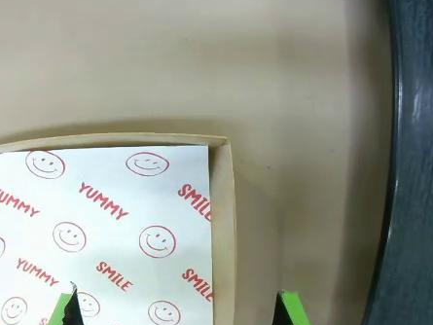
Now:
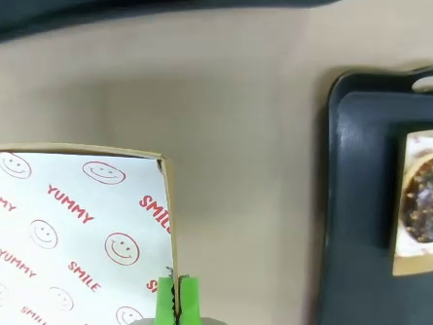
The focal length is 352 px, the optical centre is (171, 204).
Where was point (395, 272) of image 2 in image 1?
out of view
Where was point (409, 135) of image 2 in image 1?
out of view
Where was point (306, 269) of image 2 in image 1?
[355, 96]
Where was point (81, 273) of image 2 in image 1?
moved
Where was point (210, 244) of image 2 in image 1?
[116, 20]
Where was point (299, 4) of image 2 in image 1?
out of view
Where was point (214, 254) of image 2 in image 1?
[125, 43]
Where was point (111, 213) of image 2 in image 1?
moved
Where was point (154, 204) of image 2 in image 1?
moved
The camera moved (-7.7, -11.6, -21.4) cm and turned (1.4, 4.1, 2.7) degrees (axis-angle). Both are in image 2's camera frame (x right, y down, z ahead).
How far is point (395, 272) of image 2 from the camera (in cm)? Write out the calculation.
Match in image 1: out of view, so can't triangulate
Depth ≈ 30.4 cm
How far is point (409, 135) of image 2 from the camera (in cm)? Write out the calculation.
Match in image 1: out of view, so can't triangulate
Depth ≈ 27.0 cm
